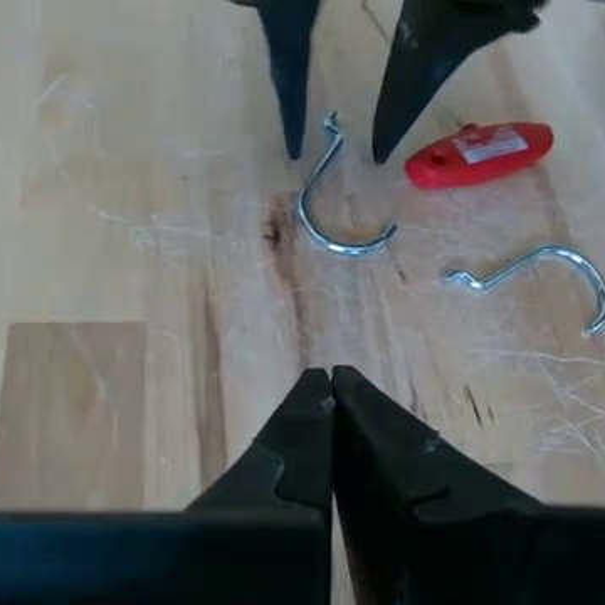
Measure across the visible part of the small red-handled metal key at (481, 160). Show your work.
True span ≈ 2.6 cm
Edges: (472, 125), (487, 180)
Apparent span = sqrt((487 - 472)^2 + (180 - 125)^2) = 57 px
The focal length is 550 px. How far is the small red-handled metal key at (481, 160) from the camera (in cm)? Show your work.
Depth = focal length * true span / apparent span = 550 * 2.6 / 57 = 25.1 cm
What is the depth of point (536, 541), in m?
0.040
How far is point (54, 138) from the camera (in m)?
0.218
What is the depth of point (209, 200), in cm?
21.8
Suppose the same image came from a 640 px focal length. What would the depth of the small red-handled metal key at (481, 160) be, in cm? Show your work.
Depth = focal length * true span / apparent span = 640 * 2.6 / 57 = 29.2 cm
